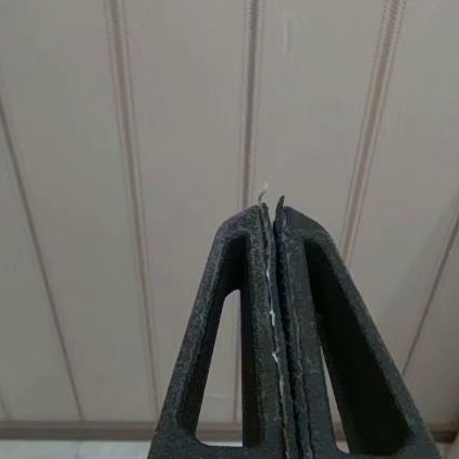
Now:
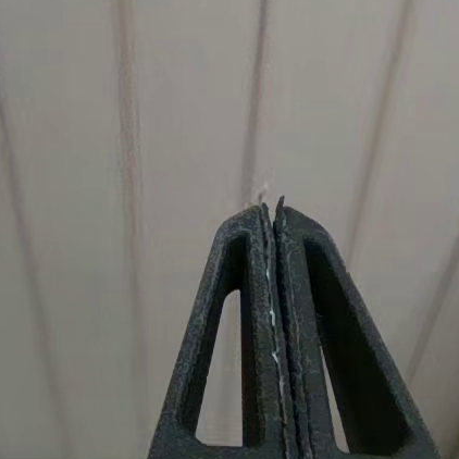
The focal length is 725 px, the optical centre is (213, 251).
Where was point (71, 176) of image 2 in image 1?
[64, 117]
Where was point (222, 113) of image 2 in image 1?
[219, 40]
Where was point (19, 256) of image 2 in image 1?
[16, 205]
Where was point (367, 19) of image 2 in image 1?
out of view
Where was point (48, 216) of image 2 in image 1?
[43, 161]
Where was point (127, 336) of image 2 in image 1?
[133, 284]
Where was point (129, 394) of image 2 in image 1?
[139, 344]
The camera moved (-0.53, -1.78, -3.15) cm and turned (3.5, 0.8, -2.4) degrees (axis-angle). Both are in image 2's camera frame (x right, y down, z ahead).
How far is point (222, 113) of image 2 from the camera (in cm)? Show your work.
Match in image 1: (219, 40)
Lens distortion: small
Without the rotation = (219, 40) rotated by (-3.5, -0.8, 2.4) degrees = (217, 87)
Shift in y = 87 - 113 = -26 px
Pixels from centre = 87 - 251 = -164 px
Depth = (focal length × move down - pixels from centre × move ahead) / shift = (725 × (-1.78) - (-164) × (-3.15)) / (-26) = (-1290.5 - 516.6) / (-26) = -1807.1 / (-26) = 69.5 cm
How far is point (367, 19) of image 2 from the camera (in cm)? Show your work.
Match in image 1: out of view, so can't triangulate
Estimated depth ≈ 63.2 cm
